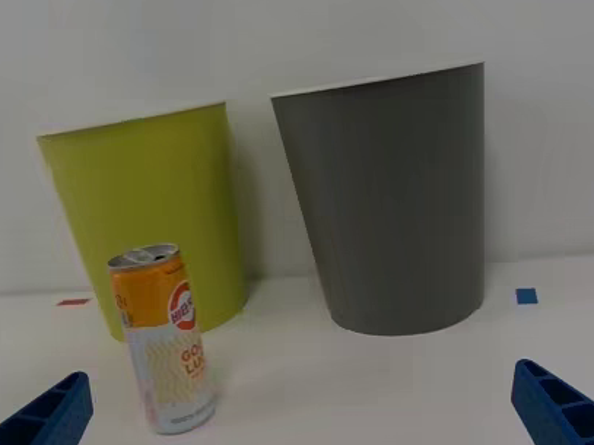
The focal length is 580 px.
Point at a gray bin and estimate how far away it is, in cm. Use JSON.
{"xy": [391, 202], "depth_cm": 47.8}
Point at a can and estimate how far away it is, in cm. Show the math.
Position in the image: (152, 295)
Endpoints: (141, 248), (186, 429)
Apparent span = sqrt((186 - 141)**2 + (429 - 248)**2) = 187 px
True span ~ 13.7 cm
Distance from the camera = focal length * true span / apparent span = 580 * 13.7 / 187 = 42.5 cm
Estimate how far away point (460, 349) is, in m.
0.476
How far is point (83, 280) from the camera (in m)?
0.801
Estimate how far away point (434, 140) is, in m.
0.463
